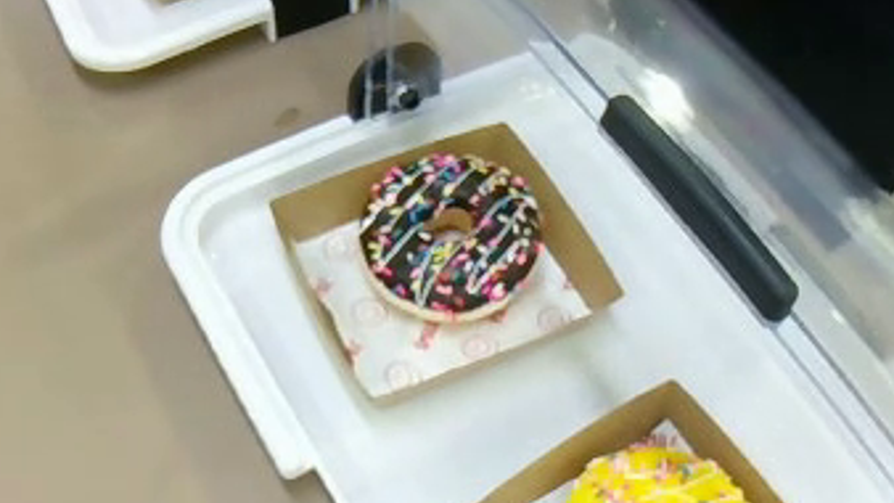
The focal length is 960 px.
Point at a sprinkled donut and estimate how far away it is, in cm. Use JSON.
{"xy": [450, 226], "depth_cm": 49.2}
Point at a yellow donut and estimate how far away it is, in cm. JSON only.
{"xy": [644, 491], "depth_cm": 41.7}
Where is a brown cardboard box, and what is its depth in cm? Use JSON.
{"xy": [704, 432], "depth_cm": 44.4}
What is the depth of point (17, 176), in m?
0.525
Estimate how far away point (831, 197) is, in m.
0.318
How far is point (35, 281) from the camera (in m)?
0.492
